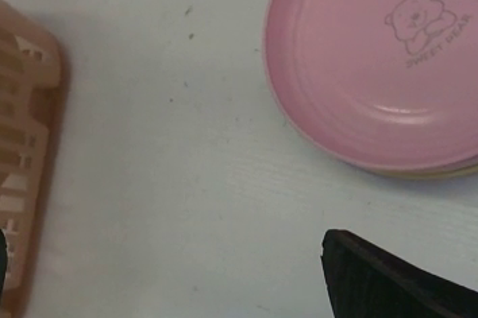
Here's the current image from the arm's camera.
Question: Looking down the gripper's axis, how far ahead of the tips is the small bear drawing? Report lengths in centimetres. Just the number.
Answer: 21.1

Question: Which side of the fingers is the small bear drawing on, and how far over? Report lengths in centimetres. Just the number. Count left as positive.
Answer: -16.5

